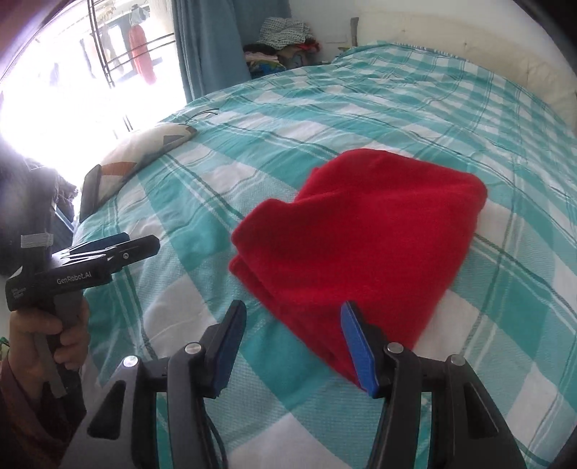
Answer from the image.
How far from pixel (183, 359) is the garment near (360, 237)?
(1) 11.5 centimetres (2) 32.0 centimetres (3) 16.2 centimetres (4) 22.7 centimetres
3
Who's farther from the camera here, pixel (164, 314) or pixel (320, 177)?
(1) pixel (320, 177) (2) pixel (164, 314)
1
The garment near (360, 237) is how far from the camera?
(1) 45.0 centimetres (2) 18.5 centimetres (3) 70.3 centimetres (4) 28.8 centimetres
2
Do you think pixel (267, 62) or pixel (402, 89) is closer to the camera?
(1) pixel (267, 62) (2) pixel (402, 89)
2
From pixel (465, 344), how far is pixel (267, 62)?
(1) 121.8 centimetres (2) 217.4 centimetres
2
